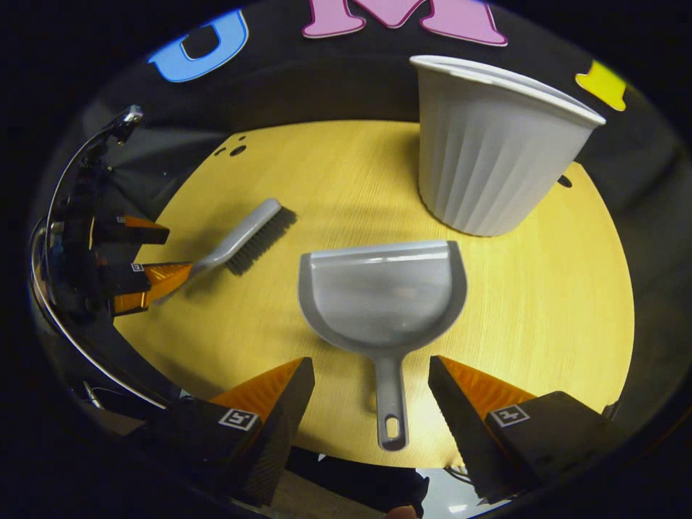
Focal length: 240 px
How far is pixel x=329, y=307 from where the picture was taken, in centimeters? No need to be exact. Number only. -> 26
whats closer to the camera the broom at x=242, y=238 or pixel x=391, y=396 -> pixel x=391, y=396
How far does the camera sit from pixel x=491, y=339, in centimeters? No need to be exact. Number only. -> 22
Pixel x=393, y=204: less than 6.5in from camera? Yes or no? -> No
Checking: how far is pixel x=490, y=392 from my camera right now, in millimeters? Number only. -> 79
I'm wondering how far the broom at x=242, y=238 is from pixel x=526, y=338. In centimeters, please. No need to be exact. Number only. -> 39
